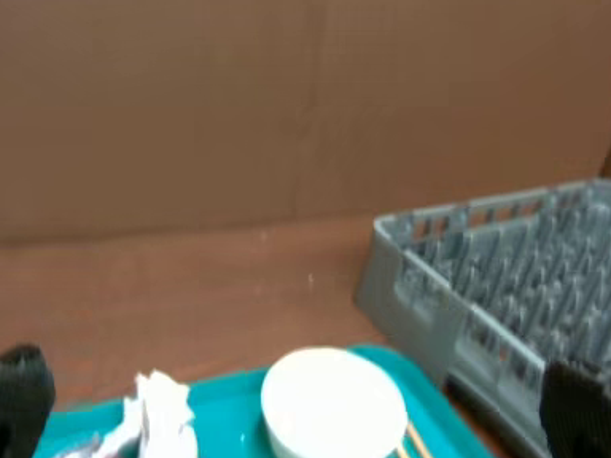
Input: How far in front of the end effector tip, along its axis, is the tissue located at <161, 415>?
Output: Something like 20.1 cm.
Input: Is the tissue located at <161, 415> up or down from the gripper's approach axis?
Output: It's down.
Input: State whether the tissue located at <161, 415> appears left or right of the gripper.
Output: My answer: left.
